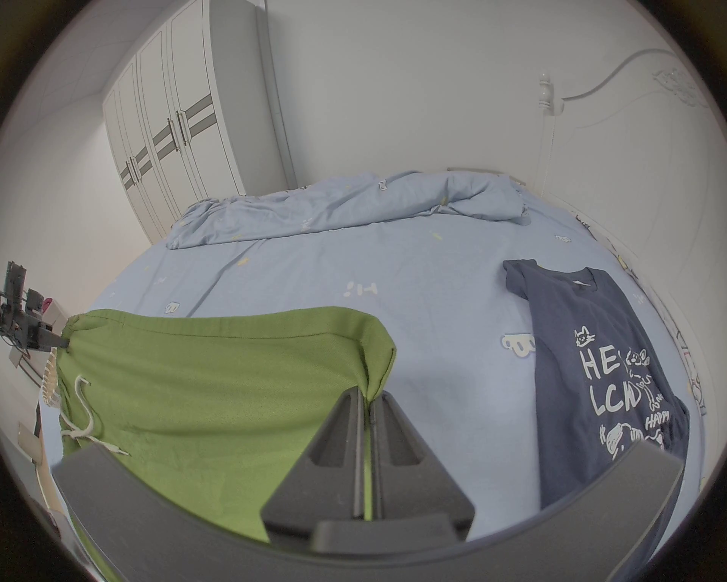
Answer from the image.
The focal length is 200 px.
What's the depth of the spot at column 506, row 298 in this frame? Answer: Maybe 24.0 centimetres.
Estimate the camera's range to the spot at column 420, row 144. Answer: About 106.7 centimetres from the camera.
Give me the range from the camera to the spot at column 235, row 269. Answer: Maybe 38.3 centimetres.
closest to cam between the spot at column 440, row 218 and the spot at column 249, row 206? Answer: The nearer one is the spot at column 440, row 218.
Work out which of the spot at column 331, row 273 and the spot at column 267, row 228 is closer to the camera. Answer: Looks like the spot at column 331, row 273.
